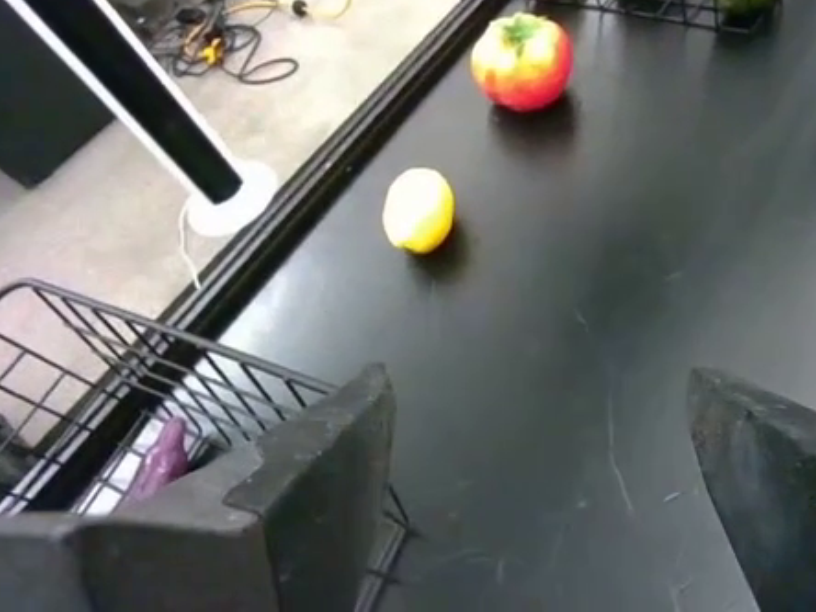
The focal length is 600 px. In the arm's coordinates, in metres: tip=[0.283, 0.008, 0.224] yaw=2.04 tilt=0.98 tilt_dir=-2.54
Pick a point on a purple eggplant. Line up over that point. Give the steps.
Purple eggplant: pixel (164, 462)
Going straight down, the gripper lands at: (607, 591)
Error right in the image ≈ -0.268 m
Error up in the image ≈ 0.081 m
Image right, in the arm's axes = (cos(yaw), sin(yaw)) = (cos(2.04), sin(2.04)) = (-0.452, 0.892)
Image up, in the arm's axes = (-sin(yaw), cos(yaw)) = (-0.892, -0.452)
Move = error right × image right + error up × image up = -0.268 × (-0.452, 0.892) + 0.081 × (-0.892, -0.452) = (0.049, -0.276) m
Goal = tip + move = (0.283, 0.008) + (0.049, -0.276) = (0.332, -0.268) m
Length of the move = √(0.049² + (-0.276)²) = 0.280 m
Already lined up (within 0.02 m)? 0.280 ≥ 0.02, so no
